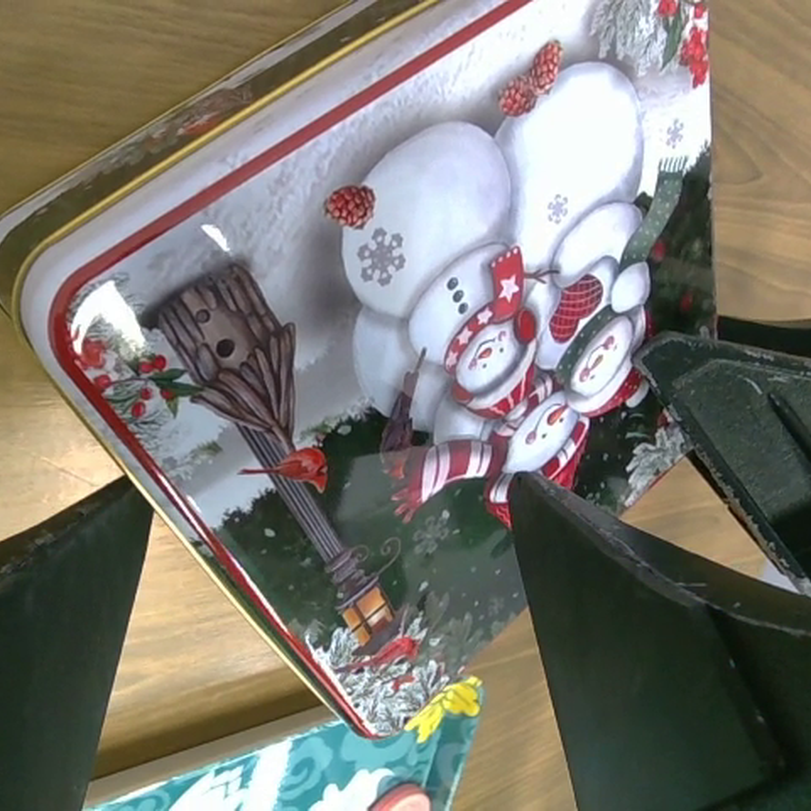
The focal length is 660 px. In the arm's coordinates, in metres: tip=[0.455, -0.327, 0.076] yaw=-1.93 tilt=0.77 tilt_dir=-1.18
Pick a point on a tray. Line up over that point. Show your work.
Tray: pixel (370, 304)
Spot straight below the gripper: (328, 477)
Offset right in the image ≈ 0.005 m
Offset up in the image ≈ 0.040 m
Image right, in the arm's axes = (cos(yaw), sin(yaw)) = (cos(-1.93), sin(-1.93)) = (-0.352, -0.936)
Image up, in the arm's axes = (-sin(yaw), cos(yaw)) = (0.936, -0.352)
Move = offset right · image right + offset up · image up = 0.005 · (-0.352, -0.936) + 0.040 · (0.936, -0.352) = (0.036, -0.019) m
New position = tip + move = (0.455, -0.327) + (0.036, -0.019) = (0.491, -0.346) m
Distance to move = √(0.036² + (-0.019)²) = 0.041 m
Lined up before moving (within 0.02 m)? 0.041 ≥ 0.02, so no
